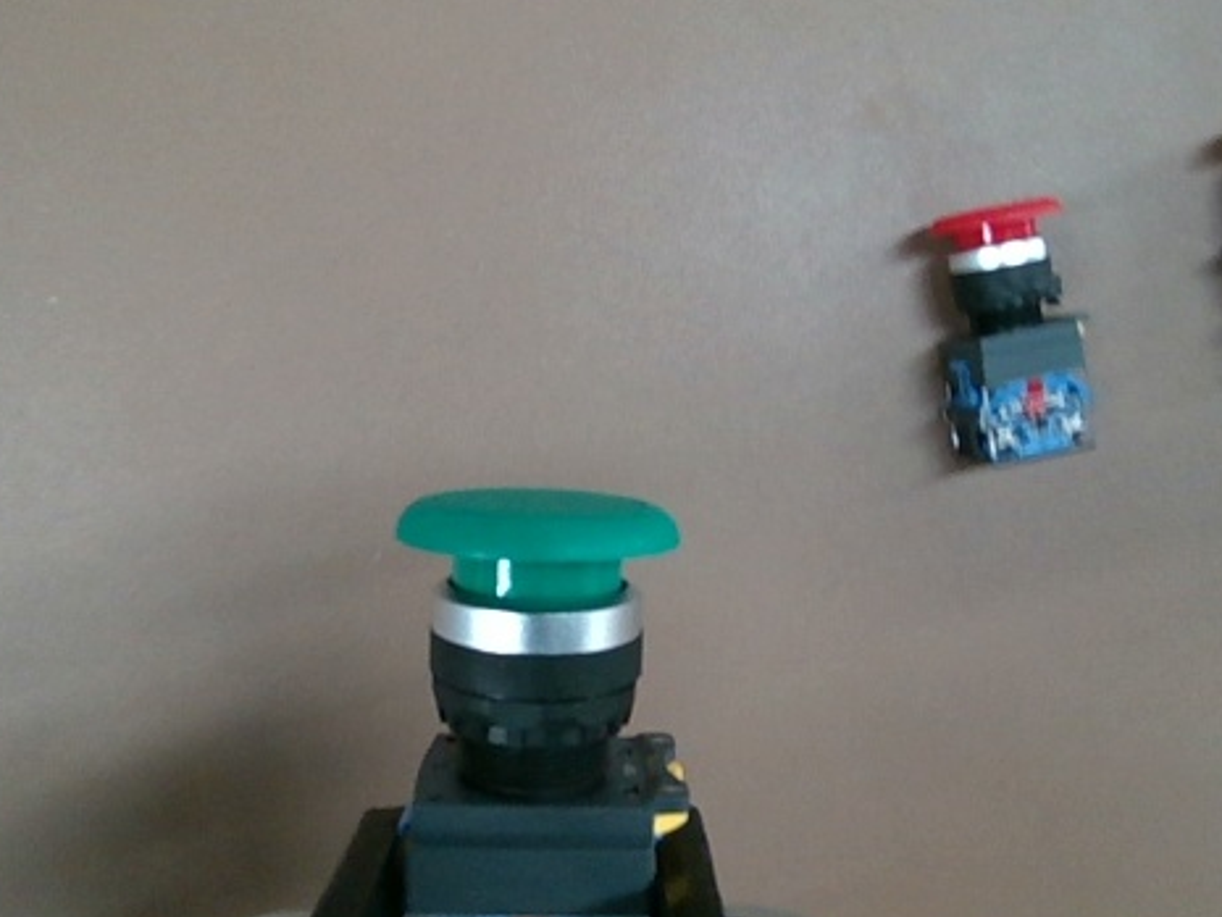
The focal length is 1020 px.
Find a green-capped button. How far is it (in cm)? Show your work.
Pixel: (529, 550)
Edges: (427, 550), (668, 550)
Size in pixels = 668 − 427 = 241 px
Actual size ≈ 3.2 cm
Depth = focal length × actual size / size in pixels = 1020 × 3.2 / 241 = 13.5 cm
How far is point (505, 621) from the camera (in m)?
0.131
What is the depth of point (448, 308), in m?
0.324
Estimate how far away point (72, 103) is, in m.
0.313
